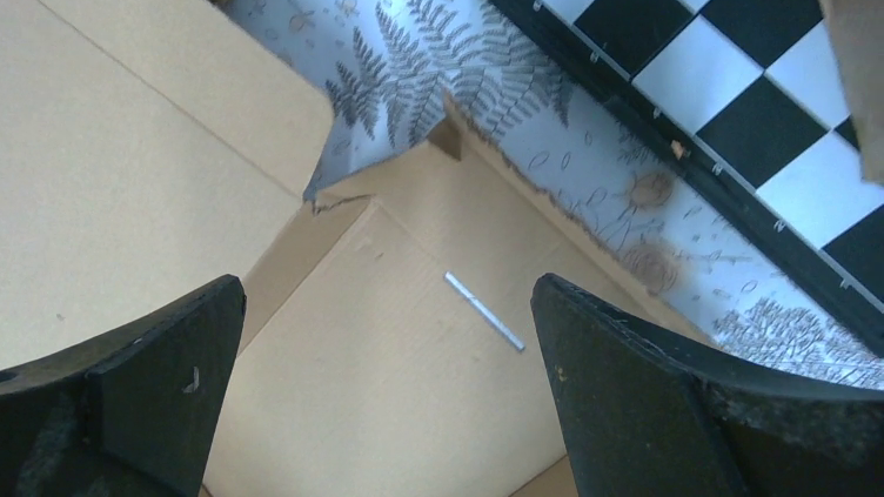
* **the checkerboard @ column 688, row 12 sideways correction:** right: 12.7 centimeters
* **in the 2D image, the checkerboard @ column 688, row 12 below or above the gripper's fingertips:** above
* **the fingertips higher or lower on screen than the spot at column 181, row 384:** higher
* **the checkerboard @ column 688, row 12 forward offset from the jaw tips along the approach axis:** 12.3 centimeters
